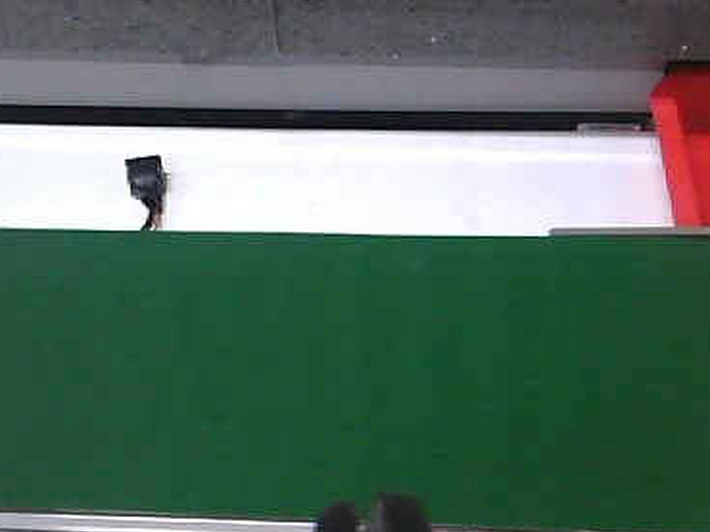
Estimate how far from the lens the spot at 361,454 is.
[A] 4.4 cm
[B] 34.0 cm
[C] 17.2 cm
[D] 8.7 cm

[B]

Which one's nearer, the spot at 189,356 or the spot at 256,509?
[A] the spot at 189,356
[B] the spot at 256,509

[B]

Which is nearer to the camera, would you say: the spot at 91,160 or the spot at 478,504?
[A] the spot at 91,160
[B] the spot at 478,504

[B]

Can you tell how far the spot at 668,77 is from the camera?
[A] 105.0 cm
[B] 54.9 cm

[B]

